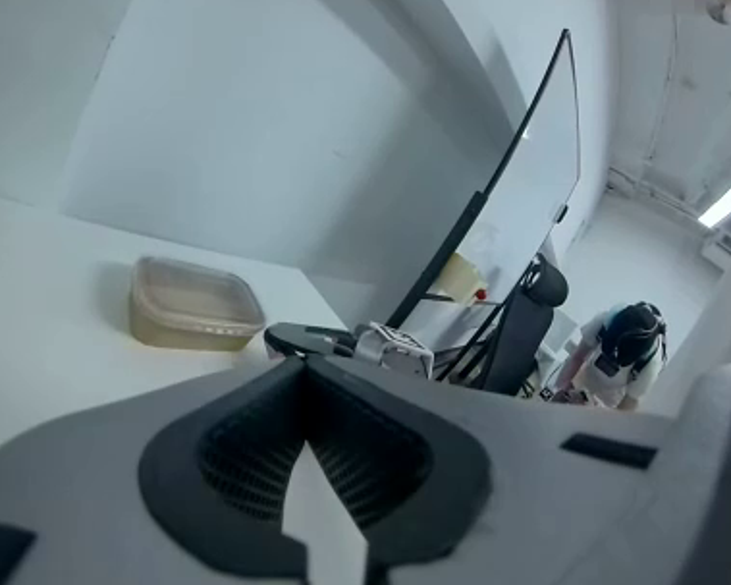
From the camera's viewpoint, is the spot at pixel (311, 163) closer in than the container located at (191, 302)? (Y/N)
N
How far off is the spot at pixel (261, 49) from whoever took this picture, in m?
approx. 0.431 metres
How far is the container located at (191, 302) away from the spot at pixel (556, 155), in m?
approx. 1.267 metres
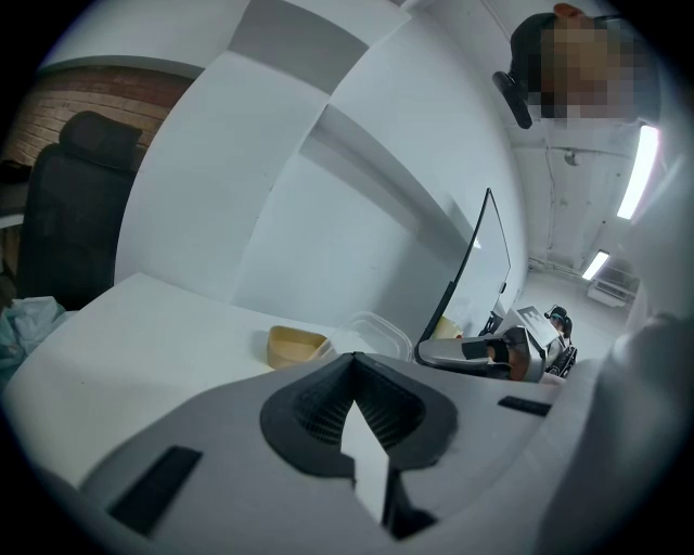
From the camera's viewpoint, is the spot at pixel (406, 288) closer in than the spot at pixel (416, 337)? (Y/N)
Y
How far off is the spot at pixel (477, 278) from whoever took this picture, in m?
approx. 0.822 metres
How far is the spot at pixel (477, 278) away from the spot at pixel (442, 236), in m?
approx. 0.375 metres
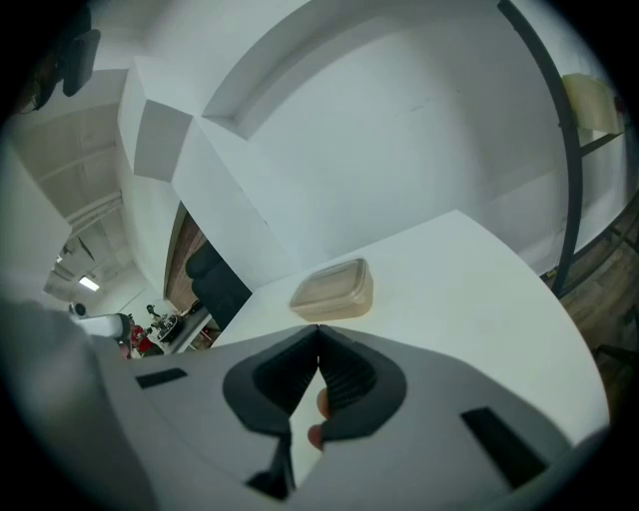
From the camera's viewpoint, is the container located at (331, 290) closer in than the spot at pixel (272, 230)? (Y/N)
Y
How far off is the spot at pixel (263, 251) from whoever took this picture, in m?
approx. 0.550 metres
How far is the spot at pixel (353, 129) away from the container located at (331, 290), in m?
approx. 0.501 metres
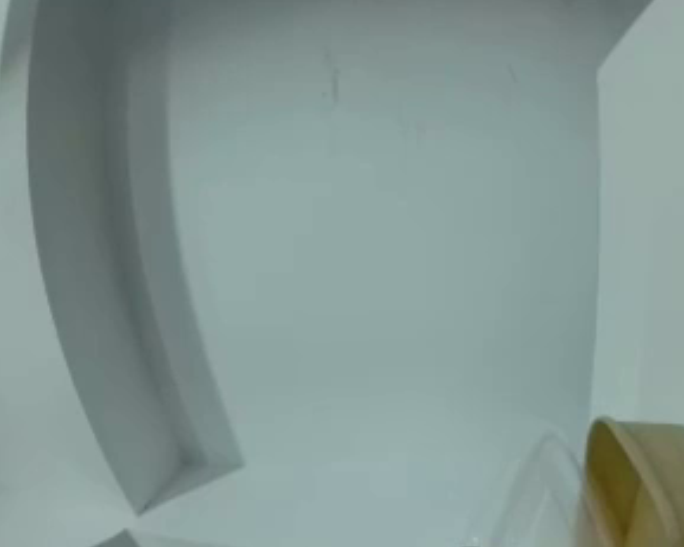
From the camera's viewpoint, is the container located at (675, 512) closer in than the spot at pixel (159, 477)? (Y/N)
Y
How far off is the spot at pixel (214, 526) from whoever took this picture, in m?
approx. 0.489 metres
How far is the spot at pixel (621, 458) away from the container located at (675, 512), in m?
approx. 0.094 metres
